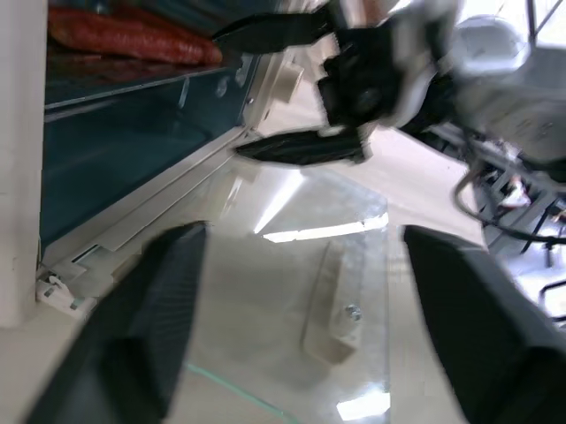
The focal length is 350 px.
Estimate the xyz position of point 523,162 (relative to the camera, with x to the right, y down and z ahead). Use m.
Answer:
(0.180, -0.038, 0.256)

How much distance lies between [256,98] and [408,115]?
179mm

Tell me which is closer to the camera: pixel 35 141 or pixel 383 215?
pixel 35 141

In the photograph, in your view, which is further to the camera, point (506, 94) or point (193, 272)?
point (506, 94)

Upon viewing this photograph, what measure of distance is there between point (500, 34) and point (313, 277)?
0.205m

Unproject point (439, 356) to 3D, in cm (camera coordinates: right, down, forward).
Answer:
(3.6, 3.3, 7.9)

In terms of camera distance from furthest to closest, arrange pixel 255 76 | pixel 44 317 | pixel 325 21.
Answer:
pixel 255 76 > pixel 325 21 > pixel 44 317

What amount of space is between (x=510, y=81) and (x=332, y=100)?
0.107 metres

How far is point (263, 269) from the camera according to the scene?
26.1 centimetres

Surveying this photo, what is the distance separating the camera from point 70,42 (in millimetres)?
199

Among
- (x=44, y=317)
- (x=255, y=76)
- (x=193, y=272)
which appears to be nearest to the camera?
(x=193, y=272)

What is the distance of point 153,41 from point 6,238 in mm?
161

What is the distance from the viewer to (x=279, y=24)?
20.9cm

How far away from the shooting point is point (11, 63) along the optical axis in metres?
0.079

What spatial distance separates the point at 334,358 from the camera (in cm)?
22.5

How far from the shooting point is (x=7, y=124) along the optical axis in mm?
86

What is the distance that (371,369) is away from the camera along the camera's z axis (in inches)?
9.00

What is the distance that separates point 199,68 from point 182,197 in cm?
9.1

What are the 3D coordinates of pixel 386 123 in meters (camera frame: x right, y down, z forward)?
(0.063, -0.055, 0.211)

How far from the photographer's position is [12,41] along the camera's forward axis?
77 mm

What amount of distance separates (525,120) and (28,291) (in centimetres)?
28.3

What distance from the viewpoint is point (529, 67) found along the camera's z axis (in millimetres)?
205

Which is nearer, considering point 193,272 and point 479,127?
point 193,272
